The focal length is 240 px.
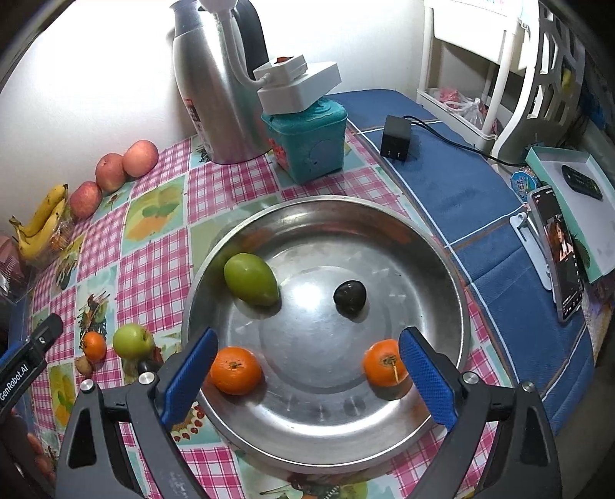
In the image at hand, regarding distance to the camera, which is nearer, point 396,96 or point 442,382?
point 442,382

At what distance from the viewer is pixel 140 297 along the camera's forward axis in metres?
0.227

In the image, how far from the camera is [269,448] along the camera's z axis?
13.0cm

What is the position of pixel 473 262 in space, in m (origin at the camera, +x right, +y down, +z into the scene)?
(0.178, -0.002, 0.207)

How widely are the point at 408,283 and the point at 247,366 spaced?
15.5 centimetres

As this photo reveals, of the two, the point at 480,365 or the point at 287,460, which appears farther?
the point at 480,365

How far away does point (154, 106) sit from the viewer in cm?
29.9

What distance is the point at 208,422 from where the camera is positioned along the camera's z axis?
0.163 m

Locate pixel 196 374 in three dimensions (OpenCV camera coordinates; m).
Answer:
(-0.046, 0.047, 0.084)

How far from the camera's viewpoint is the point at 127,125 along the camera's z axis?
0.298 meters

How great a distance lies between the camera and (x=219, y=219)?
26.4 centimetres

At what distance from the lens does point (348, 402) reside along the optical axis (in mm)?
164

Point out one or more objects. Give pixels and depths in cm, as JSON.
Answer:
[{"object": "round silver metal bowl", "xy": [442, 268], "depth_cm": 17.6}]

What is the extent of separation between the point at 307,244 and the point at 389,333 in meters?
0.115

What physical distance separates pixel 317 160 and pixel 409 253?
0.143 metres

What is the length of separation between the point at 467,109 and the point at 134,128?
2.222 ft

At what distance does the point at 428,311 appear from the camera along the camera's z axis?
18.4 cm

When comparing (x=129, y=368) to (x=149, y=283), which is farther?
(x=149, y=283)
